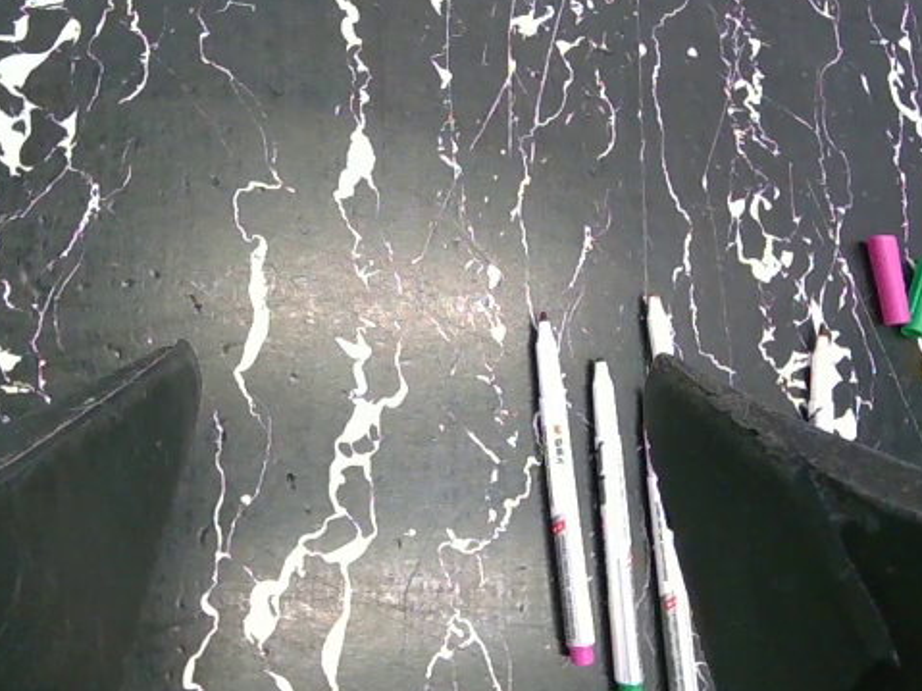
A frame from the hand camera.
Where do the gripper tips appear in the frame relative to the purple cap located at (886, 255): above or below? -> Below.
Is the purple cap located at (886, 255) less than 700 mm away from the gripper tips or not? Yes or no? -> Yes.
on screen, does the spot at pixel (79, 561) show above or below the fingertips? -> Below.
